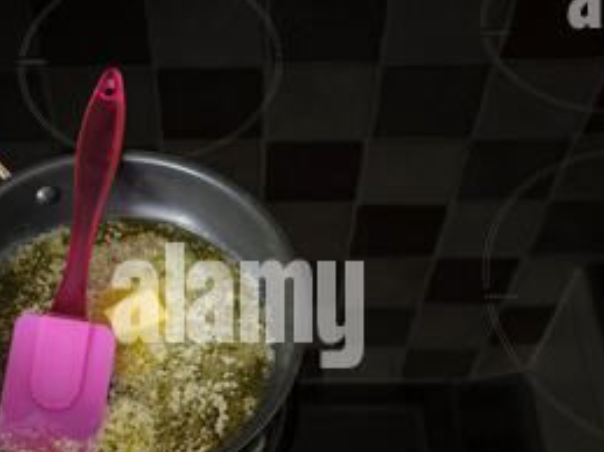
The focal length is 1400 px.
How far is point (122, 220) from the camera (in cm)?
79.0
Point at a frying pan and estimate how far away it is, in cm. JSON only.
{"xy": [17, 229], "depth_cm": 77.2}
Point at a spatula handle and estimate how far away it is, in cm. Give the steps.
Location: (92, 187)
Endpoints: (68, 315), (113, 68)
Size in pixels = sqrt((113 - 68)^2 + (315 - 68)^2) = 251 px
Real size ≈ 13.2 cm
Distance = focal length * real size / size in pixels = 1400 * 13.2 / 251 = 73.6 cm
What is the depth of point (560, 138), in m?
0.85
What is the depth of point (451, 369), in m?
0.77
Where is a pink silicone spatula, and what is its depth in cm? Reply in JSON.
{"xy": [66, 334], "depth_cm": 72.5}
